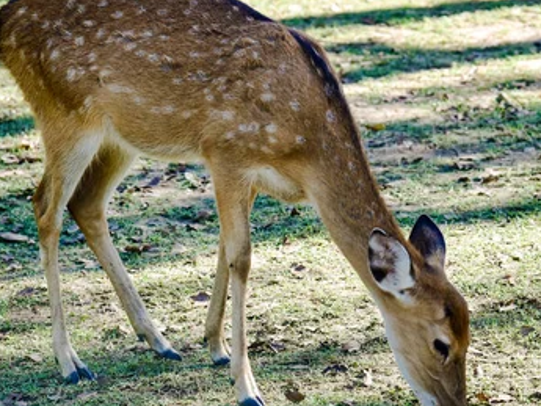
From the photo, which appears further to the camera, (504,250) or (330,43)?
(330,43)

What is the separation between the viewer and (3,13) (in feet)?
40.5

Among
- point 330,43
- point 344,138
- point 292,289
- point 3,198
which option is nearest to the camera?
point 344,138

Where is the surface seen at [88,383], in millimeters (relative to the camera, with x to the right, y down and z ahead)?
(-1024, 1016, 11431)

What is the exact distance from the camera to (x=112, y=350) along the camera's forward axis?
1221 cm

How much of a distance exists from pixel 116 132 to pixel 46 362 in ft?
4.61

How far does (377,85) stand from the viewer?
2024cm

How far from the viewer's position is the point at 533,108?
62.6 feet

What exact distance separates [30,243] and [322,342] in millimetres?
3456

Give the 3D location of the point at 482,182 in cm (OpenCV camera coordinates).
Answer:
(172, -17, 1638)

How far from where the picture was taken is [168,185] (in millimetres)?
16909

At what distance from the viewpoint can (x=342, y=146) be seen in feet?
35.7

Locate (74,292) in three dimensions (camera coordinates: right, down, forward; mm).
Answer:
(-1312, 599, 13601)

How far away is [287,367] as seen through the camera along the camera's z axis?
38.3ft

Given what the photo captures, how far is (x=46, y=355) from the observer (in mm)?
12027

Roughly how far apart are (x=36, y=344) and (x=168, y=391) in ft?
4.41

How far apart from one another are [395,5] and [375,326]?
1192 centimetres

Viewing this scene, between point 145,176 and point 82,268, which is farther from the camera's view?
point 145,176

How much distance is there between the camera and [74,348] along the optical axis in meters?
12.2

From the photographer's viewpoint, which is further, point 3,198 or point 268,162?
point 3,198

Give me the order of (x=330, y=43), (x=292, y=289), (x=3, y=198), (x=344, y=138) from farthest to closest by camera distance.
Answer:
1. (x=330, y=43)
2. (x=3, y=198)
3. (x=292, y=289)
4. (x=344, y=138)

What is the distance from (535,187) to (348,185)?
563 centimetres

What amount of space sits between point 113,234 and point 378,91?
217 inches
